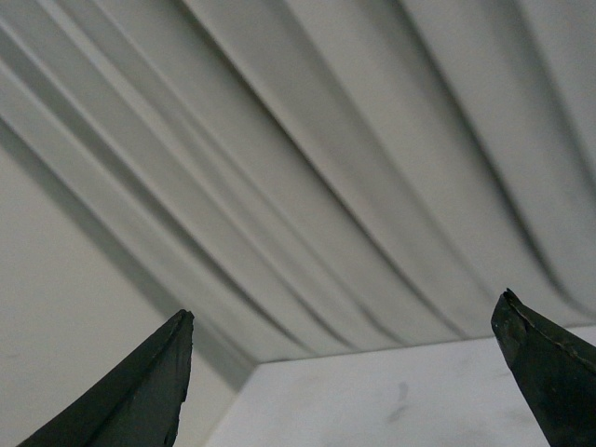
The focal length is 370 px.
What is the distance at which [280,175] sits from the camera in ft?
1.492

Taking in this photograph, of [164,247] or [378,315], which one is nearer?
[378,315]

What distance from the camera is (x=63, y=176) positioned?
26.92 inches

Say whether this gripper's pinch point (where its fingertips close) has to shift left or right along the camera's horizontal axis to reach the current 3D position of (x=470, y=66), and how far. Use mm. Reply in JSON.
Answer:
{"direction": "right", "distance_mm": 132}

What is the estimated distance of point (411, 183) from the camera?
0.383 meters

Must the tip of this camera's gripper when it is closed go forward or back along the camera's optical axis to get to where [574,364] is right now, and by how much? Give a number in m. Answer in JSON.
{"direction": "back", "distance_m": 0.025}

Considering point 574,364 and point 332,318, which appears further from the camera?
point 332,318

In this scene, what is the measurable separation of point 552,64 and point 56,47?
1.862ft

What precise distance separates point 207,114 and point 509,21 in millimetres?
317

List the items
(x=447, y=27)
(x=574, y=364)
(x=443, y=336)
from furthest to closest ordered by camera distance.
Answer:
1. (x=443, y=336)
2. (x=447, y=27)
3. (x=574, y=364)

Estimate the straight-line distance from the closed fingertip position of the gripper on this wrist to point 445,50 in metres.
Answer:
0.284

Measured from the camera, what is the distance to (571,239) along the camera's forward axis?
13.87 inches

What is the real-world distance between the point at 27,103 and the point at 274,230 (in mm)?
458

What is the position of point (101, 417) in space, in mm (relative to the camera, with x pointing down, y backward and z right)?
(33, -63, -34)

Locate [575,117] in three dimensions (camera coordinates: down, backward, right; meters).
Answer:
(-0.086, -0.285, 0.215)

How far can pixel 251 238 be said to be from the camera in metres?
0.555

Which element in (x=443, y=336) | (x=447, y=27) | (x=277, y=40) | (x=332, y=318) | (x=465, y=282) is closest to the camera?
(x=447, y=27)

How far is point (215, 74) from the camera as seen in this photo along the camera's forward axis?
40.8 cm

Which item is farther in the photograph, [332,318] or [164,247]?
[164,247]

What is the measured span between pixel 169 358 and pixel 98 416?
2.0cm

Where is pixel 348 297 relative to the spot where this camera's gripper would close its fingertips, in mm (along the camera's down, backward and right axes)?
(80, -446, 66)

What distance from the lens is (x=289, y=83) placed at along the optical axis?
1.231 ft

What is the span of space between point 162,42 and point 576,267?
499mm

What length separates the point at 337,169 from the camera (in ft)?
1.370

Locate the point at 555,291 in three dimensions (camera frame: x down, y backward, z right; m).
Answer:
(0.068, -0.399, 0.279)

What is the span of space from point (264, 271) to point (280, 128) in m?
0.255

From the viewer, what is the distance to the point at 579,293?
0.390 m
